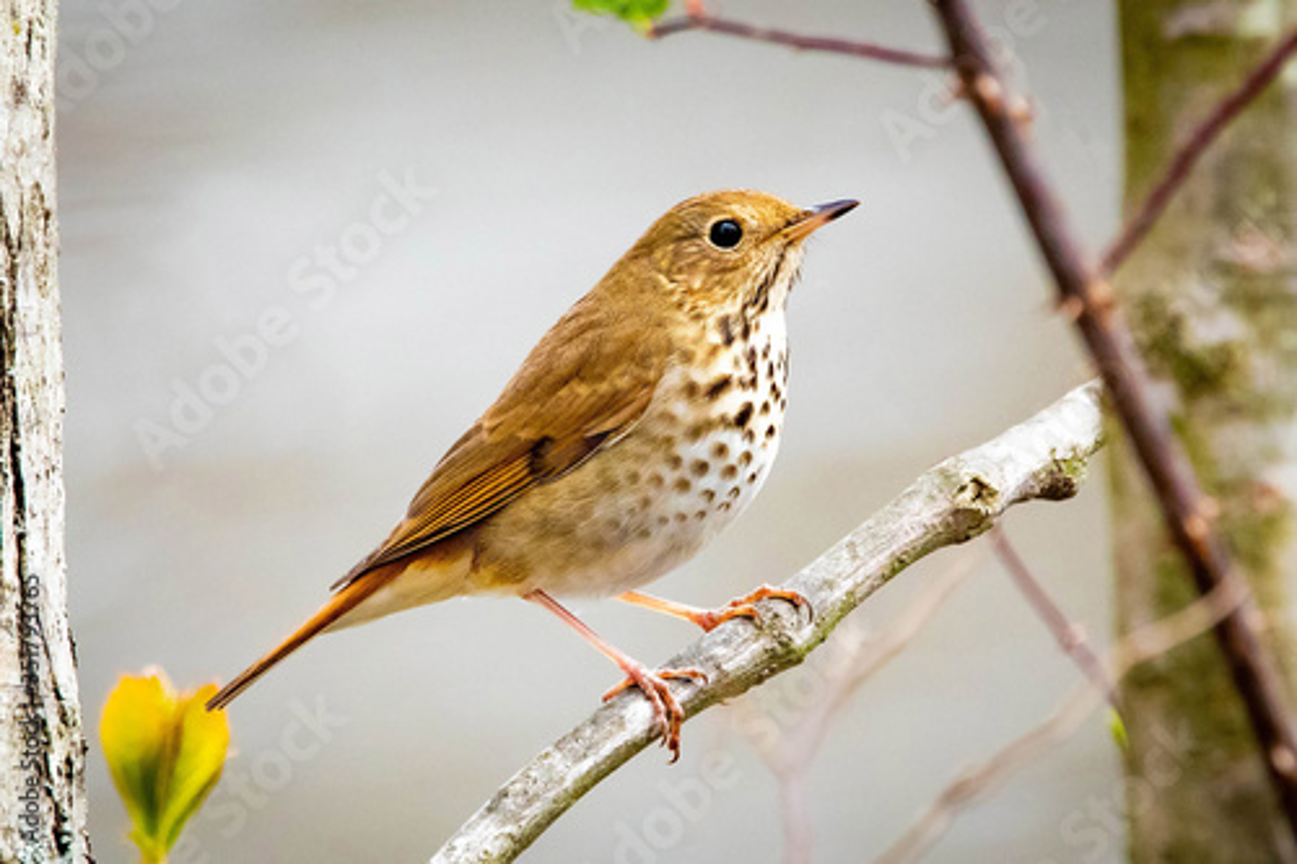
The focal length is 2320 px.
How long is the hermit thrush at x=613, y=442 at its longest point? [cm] 19.1 cm or so.
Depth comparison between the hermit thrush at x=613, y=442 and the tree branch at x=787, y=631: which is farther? The hermit thrush is further.
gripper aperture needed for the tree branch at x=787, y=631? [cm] Probably around 1.3 cm.
